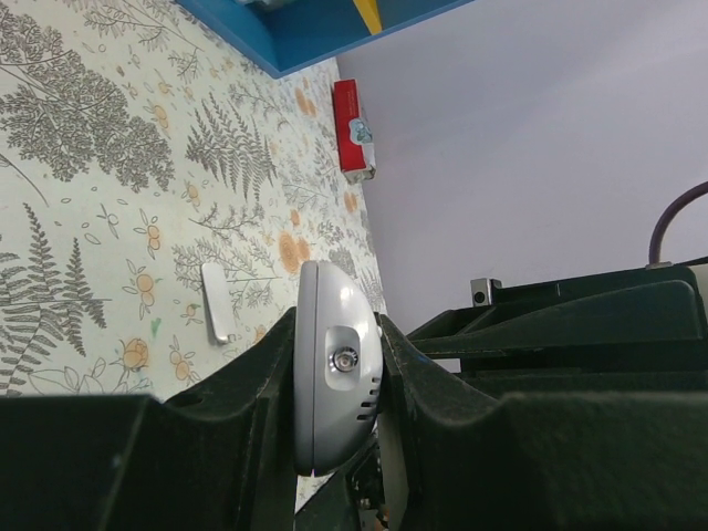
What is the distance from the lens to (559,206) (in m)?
0.761

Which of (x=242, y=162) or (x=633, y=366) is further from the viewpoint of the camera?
(x=242, y=162)

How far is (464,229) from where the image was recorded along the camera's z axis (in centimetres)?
81.6

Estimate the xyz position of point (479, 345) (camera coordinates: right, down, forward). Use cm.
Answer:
(5.0, 2.8, 16.2)

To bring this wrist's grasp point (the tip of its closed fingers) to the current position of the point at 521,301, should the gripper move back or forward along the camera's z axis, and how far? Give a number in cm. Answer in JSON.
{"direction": "forward", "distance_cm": 5.4}

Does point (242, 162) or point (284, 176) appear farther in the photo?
point (284, 176)

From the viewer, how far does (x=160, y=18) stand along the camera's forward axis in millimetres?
338

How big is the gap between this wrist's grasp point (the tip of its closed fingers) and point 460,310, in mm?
87

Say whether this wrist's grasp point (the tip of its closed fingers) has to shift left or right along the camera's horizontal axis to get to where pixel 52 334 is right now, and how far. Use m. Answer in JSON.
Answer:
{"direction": "left", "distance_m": 0.137}

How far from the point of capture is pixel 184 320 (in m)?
0.289

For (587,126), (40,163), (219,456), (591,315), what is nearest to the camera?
(219,456)

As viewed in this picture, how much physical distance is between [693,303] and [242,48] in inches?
17.75

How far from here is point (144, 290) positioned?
0.858 feet

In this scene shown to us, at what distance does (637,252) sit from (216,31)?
0.711 metres

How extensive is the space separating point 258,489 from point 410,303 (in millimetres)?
790

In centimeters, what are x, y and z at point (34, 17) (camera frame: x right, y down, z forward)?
(-16.7, -13.6, 23.1)

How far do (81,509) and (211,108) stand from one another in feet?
1.305

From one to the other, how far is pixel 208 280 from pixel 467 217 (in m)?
0.604

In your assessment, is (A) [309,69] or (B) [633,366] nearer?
(B) [633,366]

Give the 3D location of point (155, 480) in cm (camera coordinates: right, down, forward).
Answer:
(-1.7, 1.9, 3.8)

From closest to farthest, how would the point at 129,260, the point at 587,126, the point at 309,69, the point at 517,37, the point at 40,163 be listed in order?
the point at 40,163
the point at 129,260
the point at 309,69
the point at 587,126
the point at 517,37

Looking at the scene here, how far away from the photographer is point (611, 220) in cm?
73.2

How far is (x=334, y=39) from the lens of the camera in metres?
0.500

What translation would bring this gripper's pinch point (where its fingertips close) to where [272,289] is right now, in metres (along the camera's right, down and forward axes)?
(-0.068, 0.001, 0.264)

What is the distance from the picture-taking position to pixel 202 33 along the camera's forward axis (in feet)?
1.294

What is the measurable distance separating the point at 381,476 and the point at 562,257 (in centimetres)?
48.4

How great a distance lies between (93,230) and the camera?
23.7 centimetres
